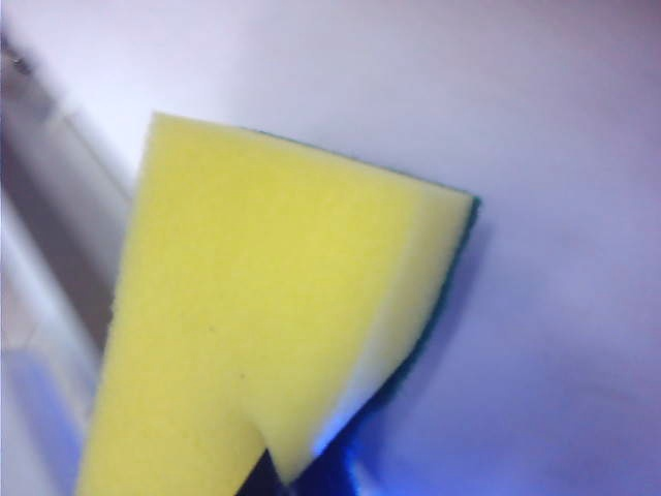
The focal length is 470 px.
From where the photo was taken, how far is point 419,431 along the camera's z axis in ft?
0.390

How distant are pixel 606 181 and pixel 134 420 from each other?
11.4 centimetres

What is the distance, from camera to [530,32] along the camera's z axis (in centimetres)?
10.5

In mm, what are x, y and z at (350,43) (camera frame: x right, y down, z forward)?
(4, -55, 128)

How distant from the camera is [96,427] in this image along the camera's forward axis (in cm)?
10.9

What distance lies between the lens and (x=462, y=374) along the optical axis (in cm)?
11.4

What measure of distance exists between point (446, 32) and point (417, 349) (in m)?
0.079

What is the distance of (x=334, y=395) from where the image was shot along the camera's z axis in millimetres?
90

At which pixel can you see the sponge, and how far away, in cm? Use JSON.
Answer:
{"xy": [257, 310], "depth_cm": 9.3}

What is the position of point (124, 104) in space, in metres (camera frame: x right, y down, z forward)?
(-0.079, -0.053, 0.176)

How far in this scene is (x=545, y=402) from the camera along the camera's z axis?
10.5 centimetres

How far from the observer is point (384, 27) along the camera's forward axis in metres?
0.123

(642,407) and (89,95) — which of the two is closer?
(642,407)

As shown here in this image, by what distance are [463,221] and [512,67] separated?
0.037 meters

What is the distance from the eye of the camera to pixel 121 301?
0.104 meters

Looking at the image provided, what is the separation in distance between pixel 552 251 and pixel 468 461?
2.10 inches

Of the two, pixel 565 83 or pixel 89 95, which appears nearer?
pixel 565 83

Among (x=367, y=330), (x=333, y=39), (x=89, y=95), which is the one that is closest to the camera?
(x=367, y=330)
